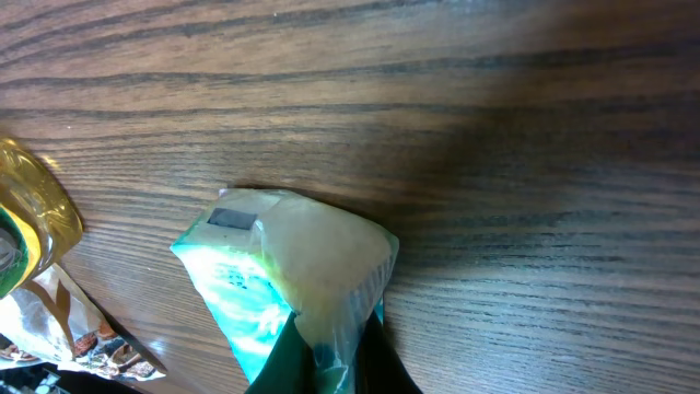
(1) Where's the small green-and-white plastic packet at (290, 268) relative to the claw, left or right?
Solution: Left.
(2) I'd like the distance from the camera to the small green-and-white plastic packet at (290, 268). Answer in inches. No need to be exact.
Solution: ~3 inches.
(3) Identify whether the end effector should move up or down in the wrist image to point at the small green-and-white plastic packet at (290, 268).
Solution: Up.
